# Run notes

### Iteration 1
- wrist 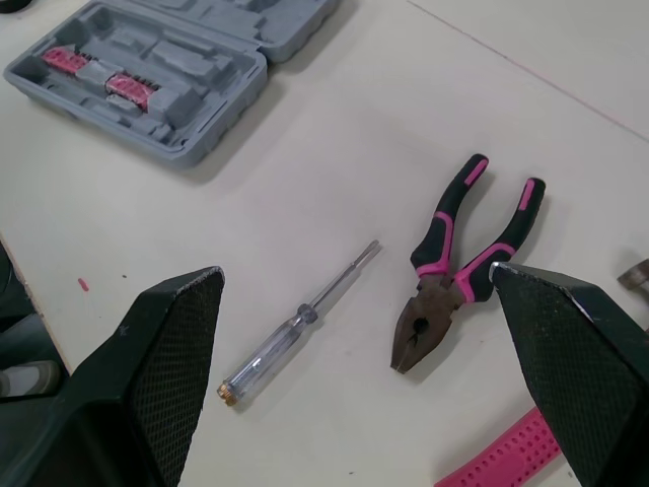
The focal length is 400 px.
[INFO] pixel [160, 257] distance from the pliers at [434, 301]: 17.2 centimeters
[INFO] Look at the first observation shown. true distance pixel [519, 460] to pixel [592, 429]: 14.7 centimeters

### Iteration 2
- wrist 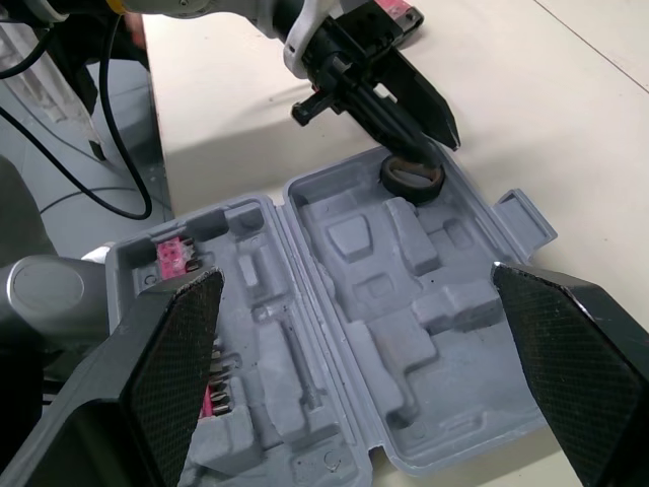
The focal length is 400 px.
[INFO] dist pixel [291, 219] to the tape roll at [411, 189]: 8.4 centimeters

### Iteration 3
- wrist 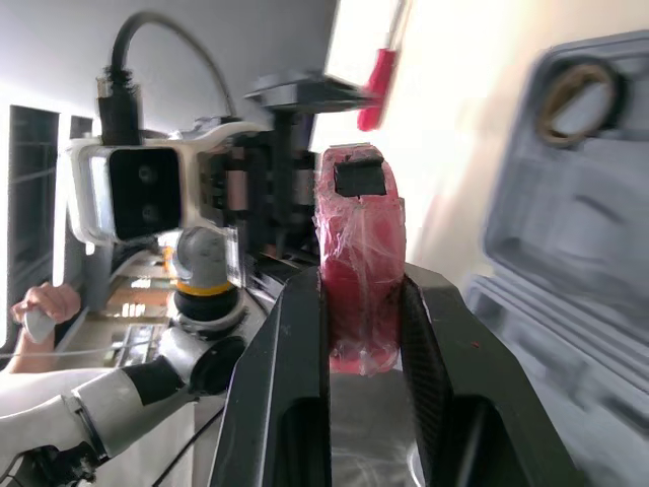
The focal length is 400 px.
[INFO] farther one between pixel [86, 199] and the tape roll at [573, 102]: the tape roll at [573, 102]
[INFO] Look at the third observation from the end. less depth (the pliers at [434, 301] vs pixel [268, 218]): the pliers at [434, 301]
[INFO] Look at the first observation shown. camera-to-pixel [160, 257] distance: 25.6 centimeters

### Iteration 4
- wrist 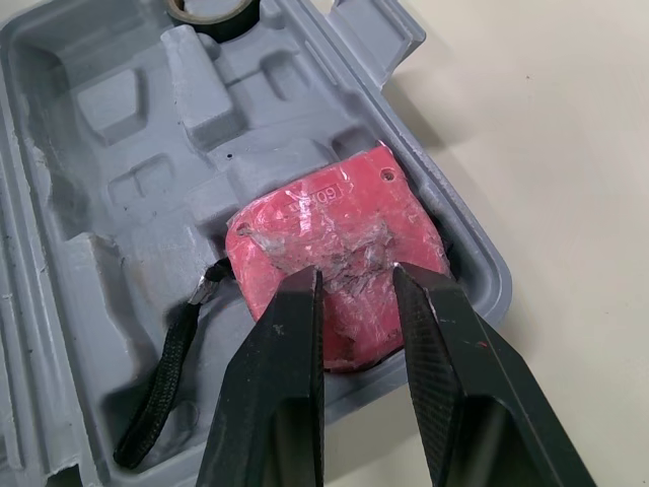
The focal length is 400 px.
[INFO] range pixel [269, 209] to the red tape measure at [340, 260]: 2.4 centimeters
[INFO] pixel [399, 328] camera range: 10.0 centimeters
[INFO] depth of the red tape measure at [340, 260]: 10.1 centimeters
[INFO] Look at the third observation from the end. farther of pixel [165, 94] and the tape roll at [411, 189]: pixel [165, 94]
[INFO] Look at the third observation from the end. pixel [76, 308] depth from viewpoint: 36.1 centimeters
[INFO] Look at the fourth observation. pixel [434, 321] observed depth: 7.0 centimeters
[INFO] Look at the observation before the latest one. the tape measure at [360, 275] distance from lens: 8.3 centimeters
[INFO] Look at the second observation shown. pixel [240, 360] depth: 23.5 centimeters
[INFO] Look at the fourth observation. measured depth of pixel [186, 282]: 12.0 centimeters
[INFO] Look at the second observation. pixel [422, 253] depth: 24.9 centimeters
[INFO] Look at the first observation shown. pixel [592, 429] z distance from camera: 6.6 centimeters
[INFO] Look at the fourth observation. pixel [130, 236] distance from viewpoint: 12.6 centimeters
